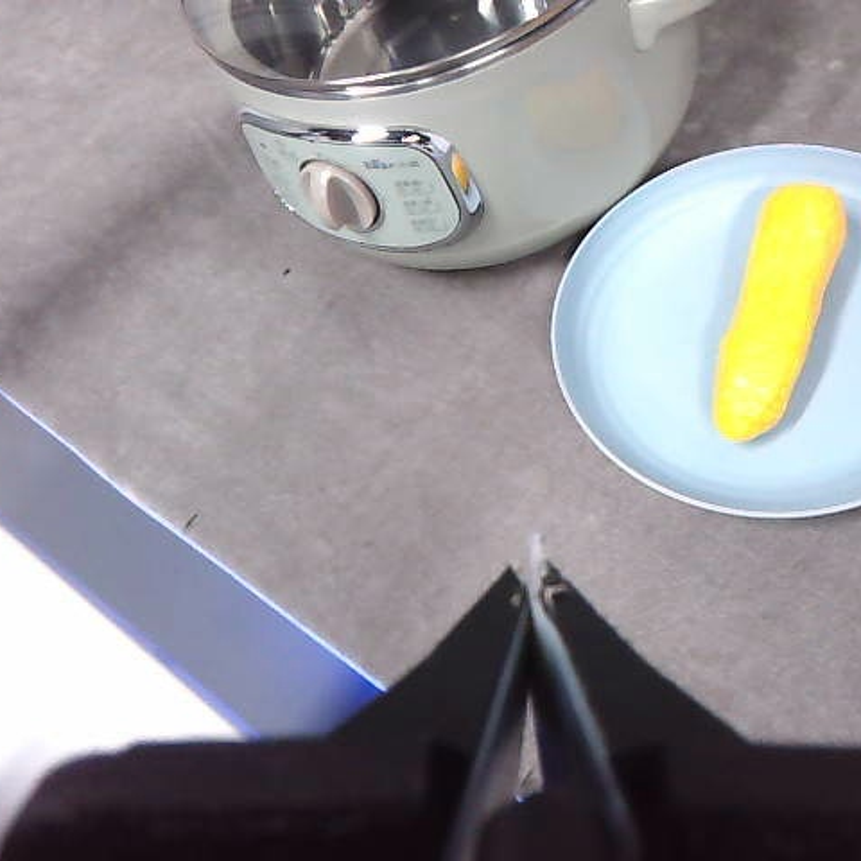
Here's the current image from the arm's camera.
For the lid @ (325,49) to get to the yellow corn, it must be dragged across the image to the right.
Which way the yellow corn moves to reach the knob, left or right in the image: left.
